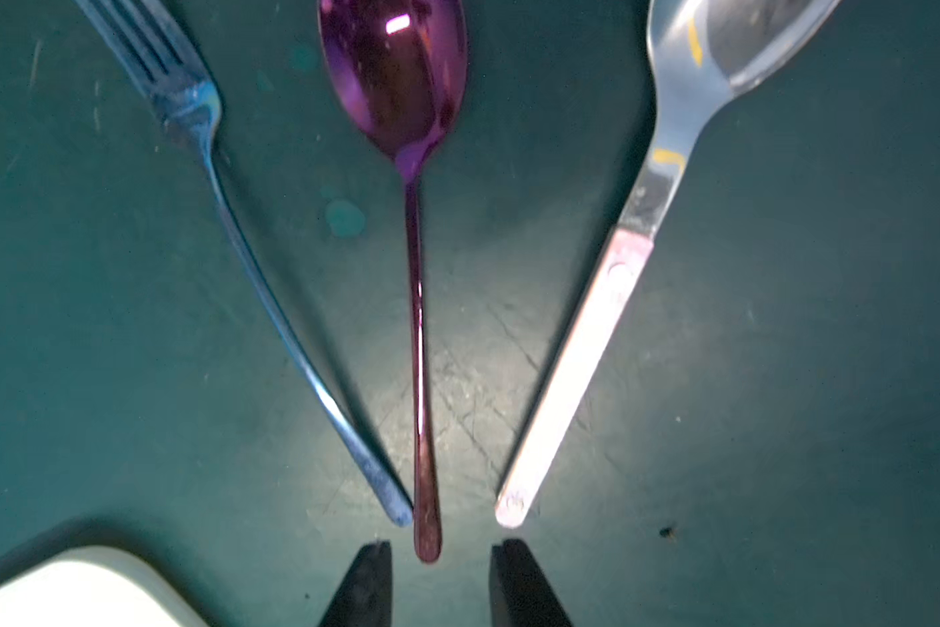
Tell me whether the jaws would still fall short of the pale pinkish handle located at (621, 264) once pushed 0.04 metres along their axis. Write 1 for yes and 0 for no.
1
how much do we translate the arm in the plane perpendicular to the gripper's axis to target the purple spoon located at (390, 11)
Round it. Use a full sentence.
For the TCP to aim directly at the purple spoon located at (390, 11), the required in-plane correction is 0.02 metres left and 0.10 metres up.
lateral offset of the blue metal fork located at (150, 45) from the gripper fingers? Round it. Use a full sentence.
Compared with the fingertips, the blue metal fork located at (150, 45) sits off to the side by 0.09 metres left.
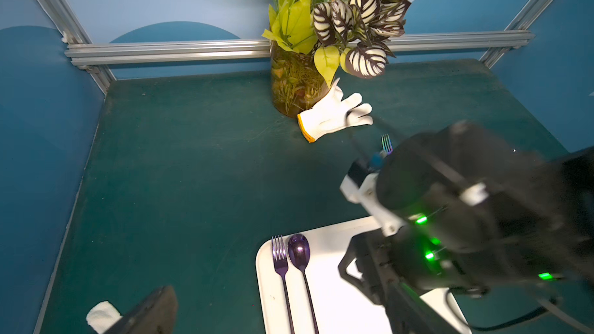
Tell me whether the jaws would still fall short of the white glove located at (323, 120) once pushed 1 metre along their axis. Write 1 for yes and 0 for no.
0
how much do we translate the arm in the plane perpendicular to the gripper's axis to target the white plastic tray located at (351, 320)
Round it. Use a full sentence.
For the TCP to aim directly at the white plastic tray located at (351, 320), the required in-plane correction is 0.11 metres right and 0.27 metres down.
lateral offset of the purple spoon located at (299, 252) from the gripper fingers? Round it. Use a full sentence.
Compared with the fingertips, the purple spoon located at (299, 252) sits off to the side by 0.03 metres right.
